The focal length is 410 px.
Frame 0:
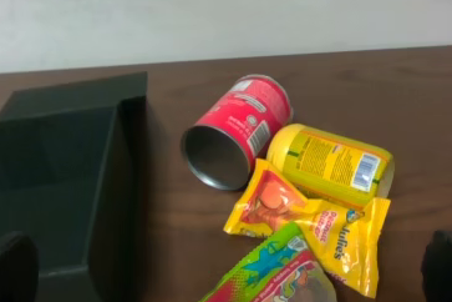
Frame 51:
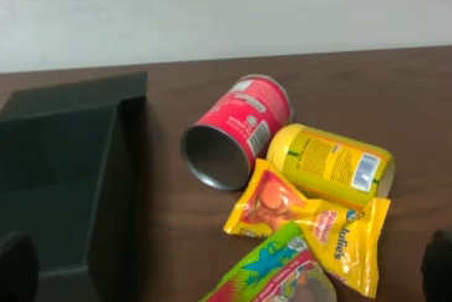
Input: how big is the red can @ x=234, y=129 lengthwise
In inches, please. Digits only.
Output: 5
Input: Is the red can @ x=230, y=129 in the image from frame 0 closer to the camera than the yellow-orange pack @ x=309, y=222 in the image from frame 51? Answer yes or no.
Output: No.
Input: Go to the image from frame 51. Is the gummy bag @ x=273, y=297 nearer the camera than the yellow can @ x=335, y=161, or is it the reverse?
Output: gummy bag
